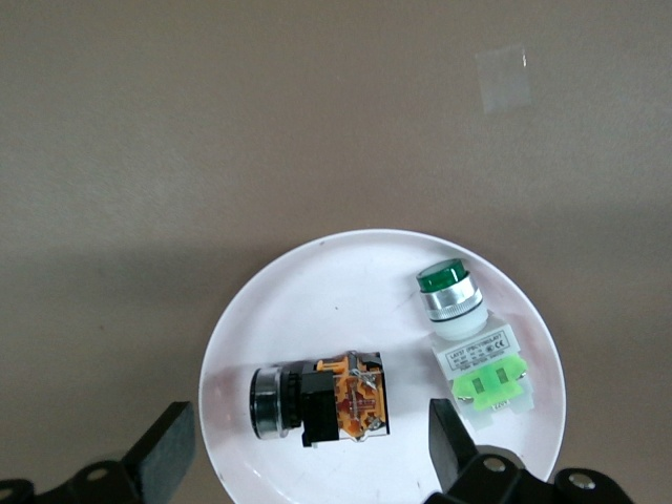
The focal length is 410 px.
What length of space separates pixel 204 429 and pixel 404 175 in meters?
0.170

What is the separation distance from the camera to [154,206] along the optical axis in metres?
0.220

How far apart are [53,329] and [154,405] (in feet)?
0.239

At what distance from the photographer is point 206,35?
0.208 m

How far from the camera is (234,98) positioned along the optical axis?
21.0cm

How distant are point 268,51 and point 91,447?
247 millimetres

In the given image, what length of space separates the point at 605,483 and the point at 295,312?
153mm

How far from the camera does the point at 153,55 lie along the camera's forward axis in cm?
21.0

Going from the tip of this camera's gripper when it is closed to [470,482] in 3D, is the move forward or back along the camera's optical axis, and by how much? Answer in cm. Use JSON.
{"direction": "back", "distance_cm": 6.6}

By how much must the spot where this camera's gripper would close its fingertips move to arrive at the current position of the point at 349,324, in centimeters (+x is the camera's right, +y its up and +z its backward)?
(1.6, 2.5, -5.6)

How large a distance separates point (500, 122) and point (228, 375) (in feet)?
0.637

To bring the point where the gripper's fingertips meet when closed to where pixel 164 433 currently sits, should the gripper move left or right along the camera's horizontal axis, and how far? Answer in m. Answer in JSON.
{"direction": "left", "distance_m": 0.045}

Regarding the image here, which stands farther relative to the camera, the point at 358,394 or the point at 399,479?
the point at 399,479

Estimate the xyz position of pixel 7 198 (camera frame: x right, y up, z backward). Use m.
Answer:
(-0.184, 0.032, -0.224)

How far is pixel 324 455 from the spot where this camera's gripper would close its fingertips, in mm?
82

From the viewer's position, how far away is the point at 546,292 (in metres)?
0.214

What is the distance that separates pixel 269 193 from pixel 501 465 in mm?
162

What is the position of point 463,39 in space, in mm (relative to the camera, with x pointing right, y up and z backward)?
(62, 108, -201)

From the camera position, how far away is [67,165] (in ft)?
0.720

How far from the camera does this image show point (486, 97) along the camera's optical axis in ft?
0.667

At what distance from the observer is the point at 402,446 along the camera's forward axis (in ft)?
0.742

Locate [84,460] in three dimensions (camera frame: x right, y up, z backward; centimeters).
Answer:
(-15.2, -12.2, -24.0)

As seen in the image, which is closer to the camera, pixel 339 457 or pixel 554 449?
pixel 554 449

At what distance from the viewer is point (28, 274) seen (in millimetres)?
228
